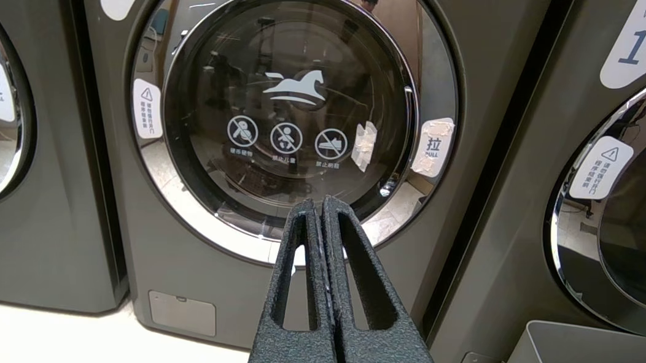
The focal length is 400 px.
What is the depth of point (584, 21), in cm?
55.4
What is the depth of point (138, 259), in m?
0.901
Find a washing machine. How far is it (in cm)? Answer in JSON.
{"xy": [5, 232], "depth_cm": 90.5}
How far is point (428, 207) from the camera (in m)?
0.748
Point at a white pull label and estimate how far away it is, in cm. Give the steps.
Position in the image: (608, 157)
Edge pixels: (583, 160), (615, 180)
Span in pixels = sqrt((615 - 583)^2 + (180 - 160)^2) = 38 px
Physical span ≈ 6.0 cm
Depth = focal length * physical span / span in pixels = 400 * 6.0 / 38 = 63.2 cm
